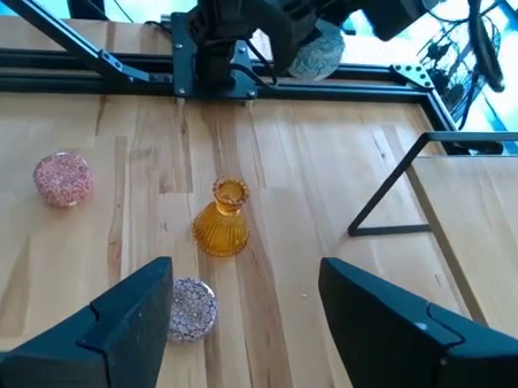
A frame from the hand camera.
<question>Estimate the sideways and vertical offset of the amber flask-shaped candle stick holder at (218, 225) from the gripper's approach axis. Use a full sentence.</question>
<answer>Aligning the claw with the amber flask-shaped candle stick holder at (218, 225) in gripper coordinates takes 1.0 cm to the left and 11.4 cm down.</answer>
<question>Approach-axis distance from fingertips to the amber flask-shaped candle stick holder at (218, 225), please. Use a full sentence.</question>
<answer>Measured along the approach axis, the fingertips are short of the amber flask-shaped candle stick holder by 29.5 cm.</answer>
